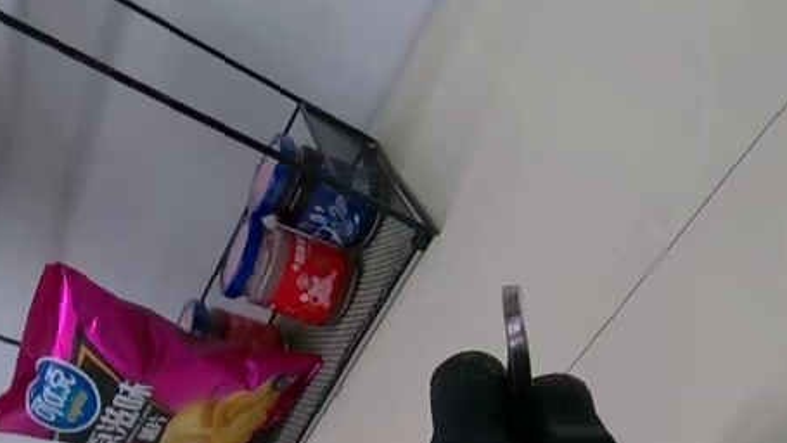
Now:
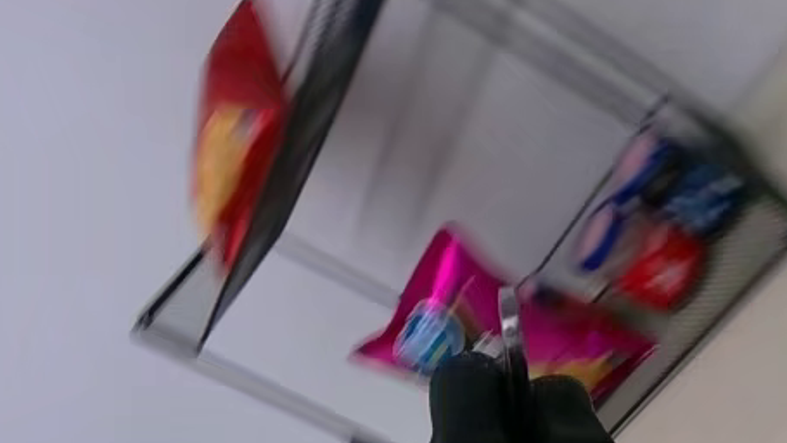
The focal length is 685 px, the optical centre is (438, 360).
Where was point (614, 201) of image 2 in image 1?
[251, 221]
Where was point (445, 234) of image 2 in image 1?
[56, 270]
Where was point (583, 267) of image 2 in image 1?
[227, 293]
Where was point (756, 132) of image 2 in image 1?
[387, 141]
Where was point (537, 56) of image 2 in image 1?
[156, 70]
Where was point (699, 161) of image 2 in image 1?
[324, 176]
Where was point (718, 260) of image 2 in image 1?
[363, 270]
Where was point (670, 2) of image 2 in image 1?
[287, 14]
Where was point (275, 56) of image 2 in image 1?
out of view
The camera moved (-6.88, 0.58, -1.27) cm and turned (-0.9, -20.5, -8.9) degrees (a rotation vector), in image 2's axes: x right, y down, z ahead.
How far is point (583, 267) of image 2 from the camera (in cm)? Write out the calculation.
Match in image 1: (227, 293)
Lens distortion: small
Without the rotation = (227, 293) rotated by (0.9, 20.5, 8.9) degrees = (490, 273)
Shift in x = 490 - 583 = -93 px
Pixels from centre = 490 - 438 = 52 px
Depth = (focal length · move right - pixels from centre · move ahead) / shift = (685 · (-6.88) - 52 · (-1.27)) / (-93) = (-4712.8 - (-66.04)) / (-93) = -4646.76 / (-93) = 50.0 cm
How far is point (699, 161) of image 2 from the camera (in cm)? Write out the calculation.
Match in image 1: (324, 176)
Lens distortion: small
Without the rotation = (324, 176) rotated by (0.9, 20.5, 8.9) degrees = (602, 166)
Shift in x = 602 - 699 = -97 px
Pixels from centre = 602 - 438 = 164 px
Depth = (focal length · move right - pixels from centre · move ahead) / shift = (685 · (-6.88) - 164 · (-1.27)) / (-97) = (-4712.8 - (-208.28)) / (-97) = -4504.52 / (-97) = 46.4 cm
